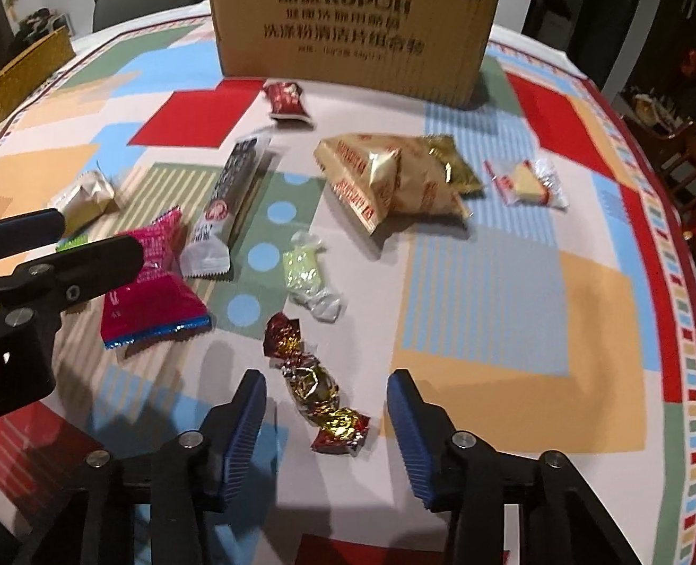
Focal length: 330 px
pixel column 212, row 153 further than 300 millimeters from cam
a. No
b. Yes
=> a.
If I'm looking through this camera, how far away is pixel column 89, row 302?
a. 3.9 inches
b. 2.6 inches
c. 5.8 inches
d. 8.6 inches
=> c.
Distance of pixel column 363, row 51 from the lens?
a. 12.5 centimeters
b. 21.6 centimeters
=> b.
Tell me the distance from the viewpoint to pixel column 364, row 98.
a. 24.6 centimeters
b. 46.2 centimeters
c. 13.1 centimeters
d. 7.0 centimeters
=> a.
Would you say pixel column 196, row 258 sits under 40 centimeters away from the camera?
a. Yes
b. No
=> a.
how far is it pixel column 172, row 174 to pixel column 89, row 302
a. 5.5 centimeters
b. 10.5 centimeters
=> b.
